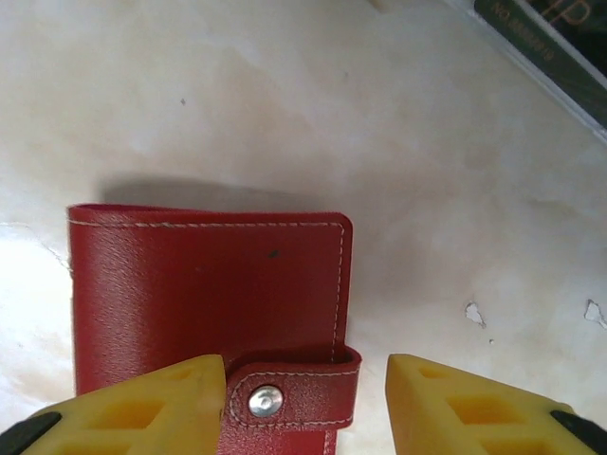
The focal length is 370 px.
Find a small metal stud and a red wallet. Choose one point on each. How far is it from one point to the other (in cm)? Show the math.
Small metal stud: pixel (264, 402), depth: about 10.0 cm
Red wallet: pixel (175, 286), depth: about 9.2 cm
Difference in the image plane: about 3.9 cm
Depth difference = 10.0 - 9.2 = 0.8 cm
Straight-line distance = sqrt(difference in the image plane^2 + depth difference^2) = sqrt(3.9^2 + 0.8^2) = 4.0 cm
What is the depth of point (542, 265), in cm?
13.5
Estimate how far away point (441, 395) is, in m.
0.069
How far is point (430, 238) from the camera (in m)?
0.125
